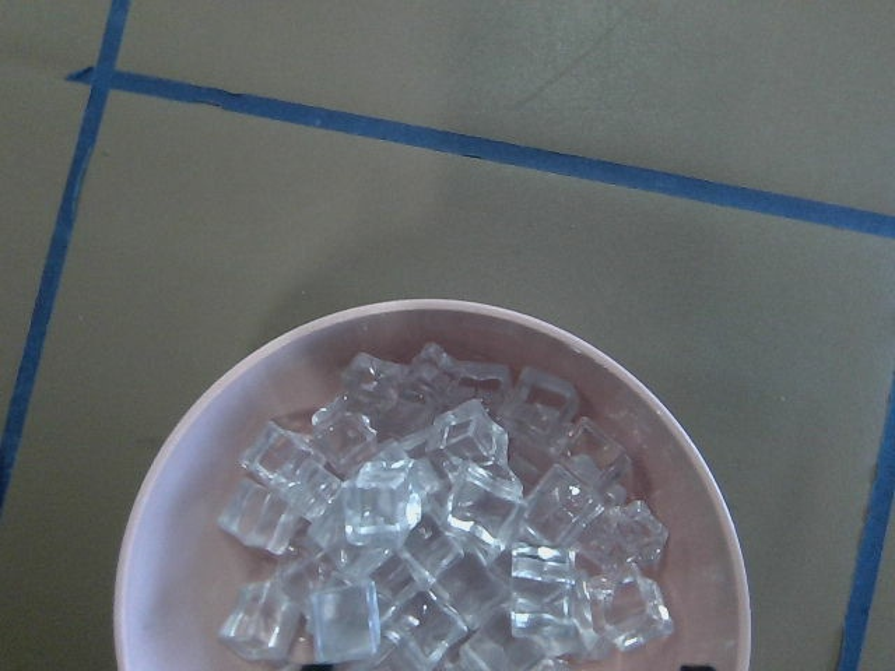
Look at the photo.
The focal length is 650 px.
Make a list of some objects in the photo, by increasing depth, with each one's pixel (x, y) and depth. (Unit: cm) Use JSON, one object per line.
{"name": "clear plastic cube", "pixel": [382, 503], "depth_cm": 21.9}
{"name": "clear plastic cube", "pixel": [346, 621], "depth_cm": 22.9}
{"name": "clear plastic cube", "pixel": [543, 585], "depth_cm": 23.7}
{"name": "clear plastic cube", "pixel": [485, 510], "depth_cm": 23.8}
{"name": "clear plastic cube", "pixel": [467, 586], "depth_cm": 23.8}
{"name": "clear plastic cube", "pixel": [428, 551], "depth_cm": 23.8}
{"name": "clear plastic cube", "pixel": [428, 628], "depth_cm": 23.9}
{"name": "clear plastic cube", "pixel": [395, 582], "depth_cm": 23.9}
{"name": "pink bowl", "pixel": [179, 576], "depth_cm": 24.2}
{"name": "clear plastic cube", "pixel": [632, 611], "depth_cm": 24.4}
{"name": "clear plastic cube", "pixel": [561, 503], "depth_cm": 24.8}
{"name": "clear plastic cube", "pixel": [464, 432], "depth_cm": 24.9}
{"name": "clear plastic cube", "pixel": [588, 438], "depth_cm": 25.1}
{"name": "clear plastic cube", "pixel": [541, 403], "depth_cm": 25.6}
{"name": "clear plastic cube", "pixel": [263, 624], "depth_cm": 25.9}
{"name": "clear plastic cube", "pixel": [274, 459], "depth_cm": 25.9}
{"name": "clear plastic cube", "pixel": [258, 516], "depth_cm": 26.1}
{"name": "clear plastic cube", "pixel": [347, 439], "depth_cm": 26.4}

